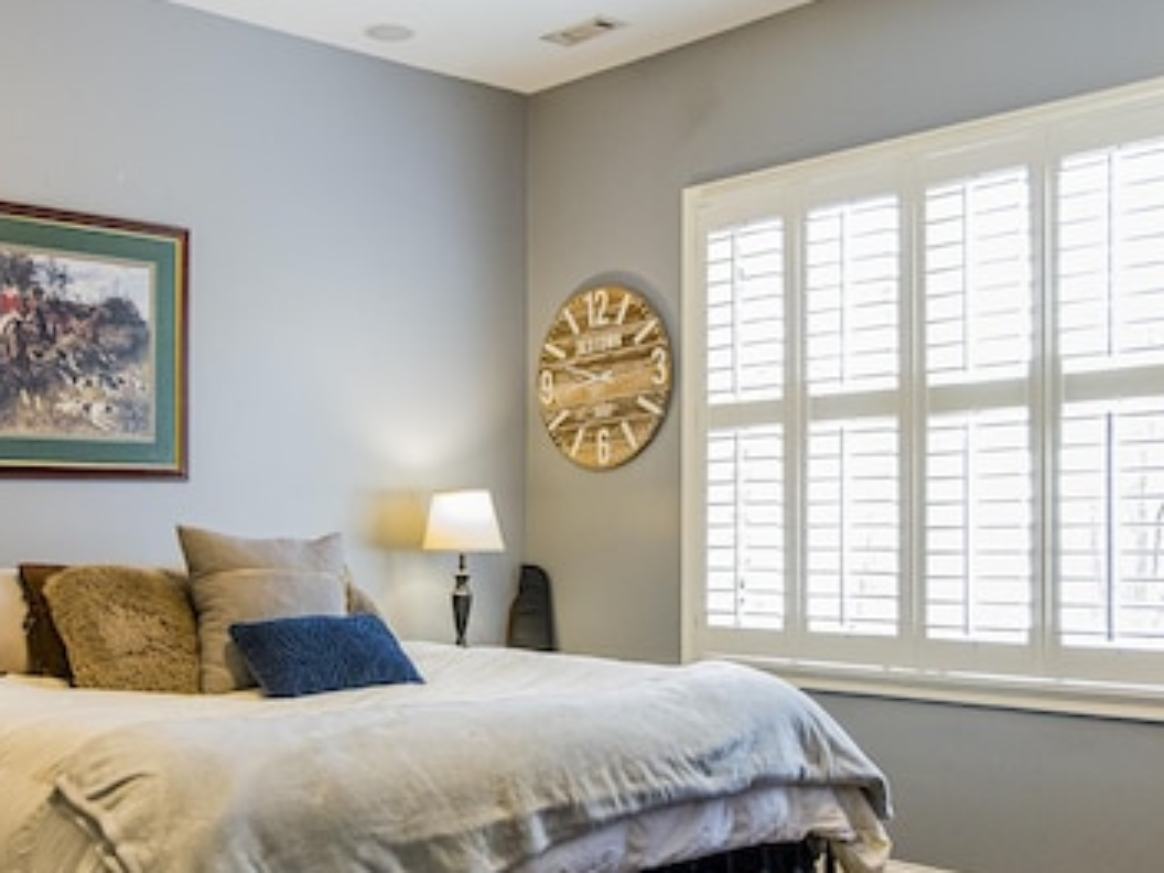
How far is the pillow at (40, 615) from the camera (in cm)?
377.7
